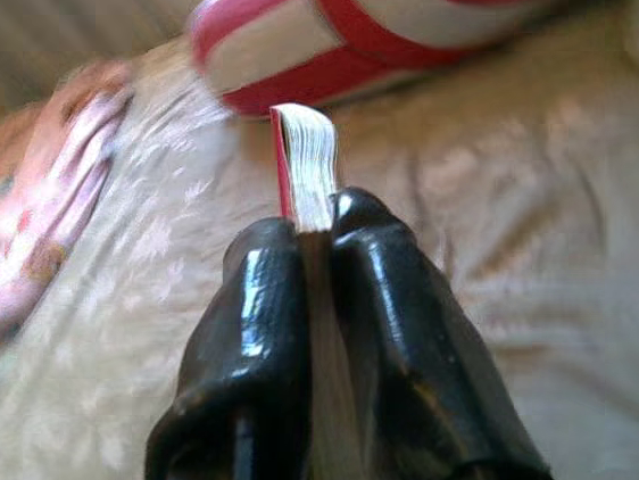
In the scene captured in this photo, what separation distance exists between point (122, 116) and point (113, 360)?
0.718 meters

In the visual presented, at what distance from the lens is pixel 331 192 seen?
9.7 cm

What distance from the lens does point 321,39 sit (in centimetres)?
57.6

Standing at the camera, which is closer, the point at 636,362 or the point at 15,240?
the point at 636,362

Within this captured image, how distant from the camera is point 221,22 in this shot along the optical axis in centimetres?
63.6

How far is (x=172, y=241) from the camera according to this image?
63.2 centimetres

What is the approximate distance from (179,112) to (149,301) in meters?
0.520

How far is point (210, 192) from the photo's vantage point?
0.677m

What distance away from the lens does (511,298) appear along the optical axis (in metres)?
0.362

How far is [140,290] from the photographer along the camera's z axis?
585 millimetres

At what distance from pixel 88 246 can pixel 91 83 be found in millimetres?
645

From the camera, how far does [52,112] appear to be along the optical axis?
3.687ft

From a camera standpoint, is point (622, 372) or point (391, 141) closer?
point (622, 372)

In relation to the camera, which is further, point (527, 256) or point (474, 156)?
point (474, 156)

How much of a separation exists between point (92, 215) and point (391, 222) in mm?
810

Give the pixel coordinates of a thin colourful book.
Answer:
(308, 166)

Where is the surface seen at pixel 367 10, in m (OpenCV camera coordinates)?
(0.057, -0.273, 0.543)

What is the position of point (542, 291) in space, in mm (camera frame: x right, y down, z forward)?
(174, 41, 355)
